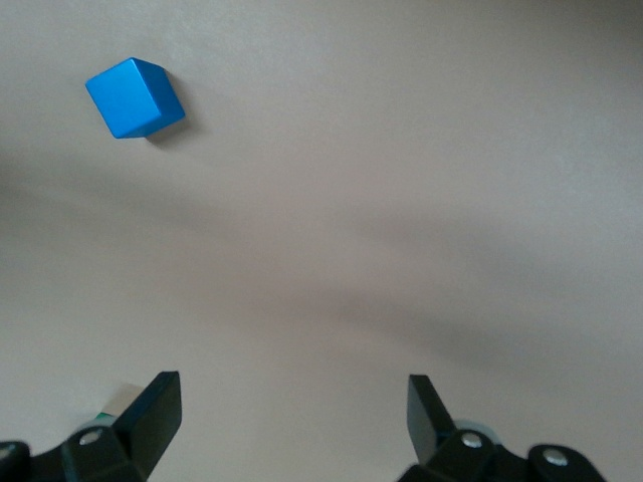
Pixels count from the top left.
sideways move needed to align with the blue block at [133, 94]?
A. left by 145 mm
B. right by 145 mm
A
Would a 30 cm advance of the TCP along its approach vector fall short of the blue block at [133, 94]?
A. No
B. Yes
A
